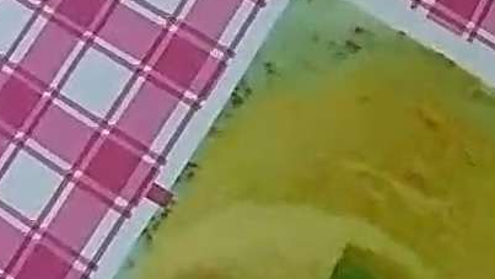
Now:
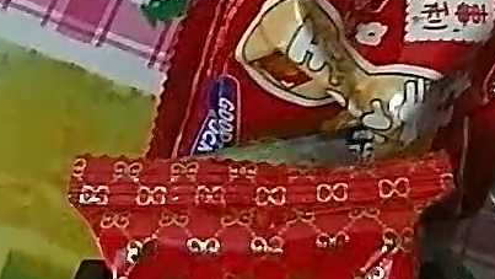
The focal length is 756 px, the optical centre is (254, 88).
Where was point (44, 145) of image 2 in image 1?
[402, 136]
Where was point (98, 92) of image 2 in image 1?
[465, 89]
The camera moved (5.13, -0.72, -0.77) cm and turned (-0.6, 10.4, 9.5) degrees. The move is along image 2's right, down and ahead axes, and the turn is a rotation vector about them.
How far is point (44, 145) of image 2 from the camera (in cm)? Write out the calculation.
Same point in image 1: (402, 136)
Lens distortion: too large to triangulate
Estimated depth ≈ 16.7 cm
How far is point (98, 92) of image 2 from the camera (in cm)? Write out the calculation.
Same point in image 1: (465, 89)
Lens distortion: too large to triangulate
Estimated depth ≈ 17.1 cm
